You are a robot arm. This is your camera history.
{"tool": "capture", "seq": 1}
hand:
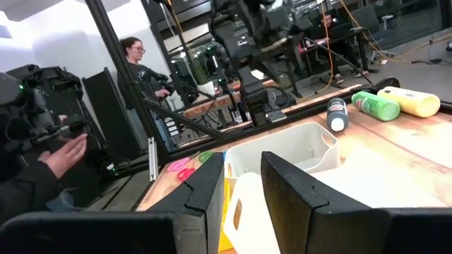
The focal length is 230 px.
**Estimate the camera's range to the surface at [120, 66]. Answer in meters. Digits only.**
0.730

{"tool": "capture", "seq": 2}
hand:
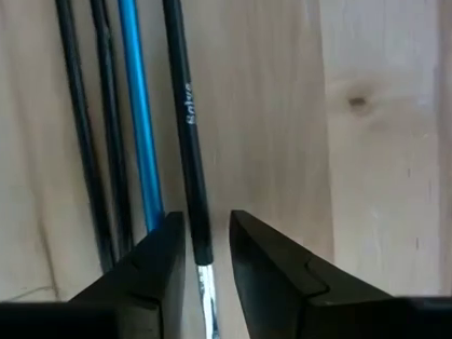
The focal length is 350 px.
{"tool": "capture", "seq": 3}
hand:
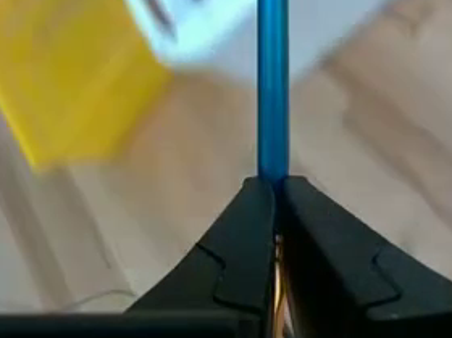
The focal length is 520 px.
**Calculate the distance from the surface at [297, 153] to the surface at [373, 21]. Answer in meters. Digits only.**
0.081

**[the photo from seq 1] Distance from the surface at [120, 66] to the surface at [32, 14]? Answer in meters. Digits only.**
2.789

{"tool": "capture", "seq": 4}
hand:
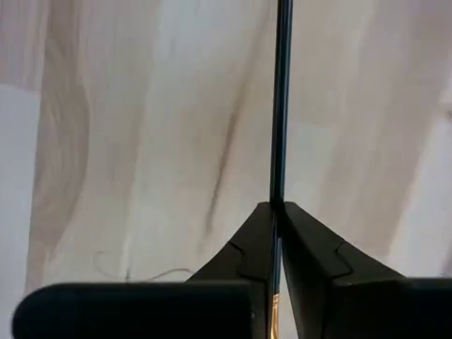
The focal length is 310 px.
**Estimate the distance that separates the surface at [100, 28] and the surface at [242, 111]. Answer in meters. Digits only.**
0.073

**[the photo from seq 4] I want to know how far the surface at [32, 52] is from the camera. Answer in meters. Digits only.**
0.144

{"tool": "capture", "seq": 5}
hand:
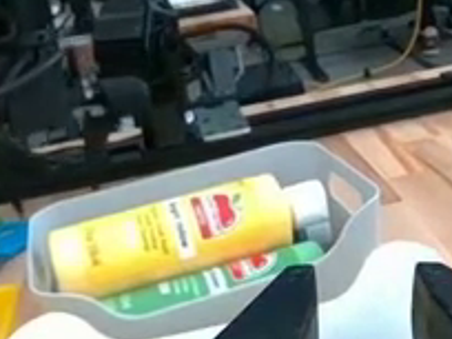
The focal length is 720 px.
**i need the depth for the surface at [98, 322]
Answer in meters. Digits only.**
0.362

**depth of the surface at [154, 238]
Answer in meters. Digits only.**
0.409

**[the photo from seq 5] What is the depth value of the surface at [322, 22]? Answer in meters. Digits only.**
4.500

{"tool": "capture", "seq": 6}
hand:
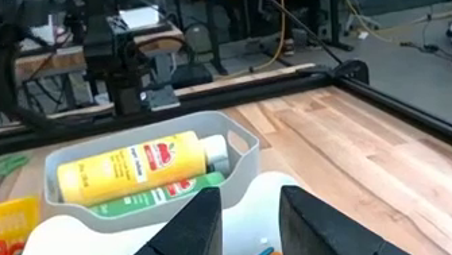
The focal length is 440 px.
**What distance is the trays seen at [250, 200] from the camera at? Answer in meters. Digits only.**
0.342

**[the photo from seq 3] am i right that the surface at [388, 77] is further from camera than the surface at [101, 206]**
No

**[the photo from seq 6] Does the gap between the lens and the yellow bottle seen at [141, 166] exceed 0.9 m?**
No

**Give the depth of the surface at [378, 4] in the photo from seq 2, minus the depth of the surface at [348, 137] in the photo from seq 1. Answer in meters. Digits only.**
-0.418

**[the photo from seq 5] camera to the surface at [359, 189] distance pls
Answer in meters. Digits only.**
0.422

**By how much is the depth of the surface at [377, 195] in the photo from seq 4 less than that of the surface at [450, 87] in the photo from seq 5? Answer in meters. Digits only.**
0.627

